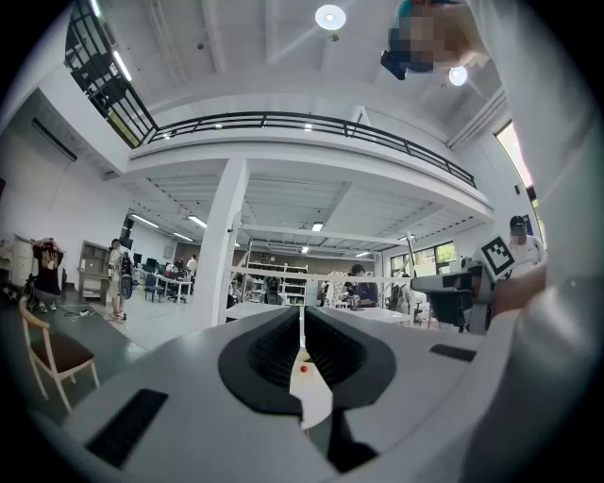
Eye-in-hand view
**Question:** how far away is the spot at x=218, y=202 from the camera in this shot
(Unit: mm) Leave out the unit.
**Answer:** 1281

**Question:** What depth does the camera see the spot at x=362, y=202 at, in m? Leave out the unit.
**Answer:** 2.646

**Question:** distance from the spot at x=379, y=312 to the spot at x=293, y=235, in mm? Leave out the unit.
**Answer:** 1409

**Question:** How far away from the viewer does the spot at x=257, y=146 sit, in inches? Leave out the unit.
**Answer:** 59.1

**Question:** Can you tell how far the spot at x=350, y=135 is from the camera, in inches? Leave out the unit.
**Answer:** 77.2

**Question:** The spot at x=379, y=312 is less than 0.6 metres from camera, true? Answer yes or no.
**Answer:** No

